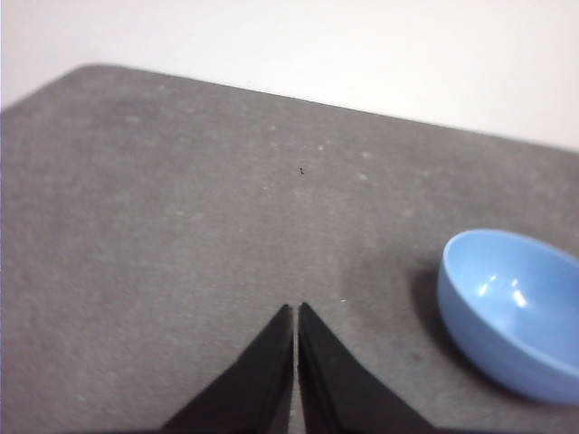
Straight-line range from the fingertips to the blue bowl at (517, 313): 10 in.
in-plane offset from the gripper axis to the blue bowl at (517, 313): 7 in to the right; 4 in down.
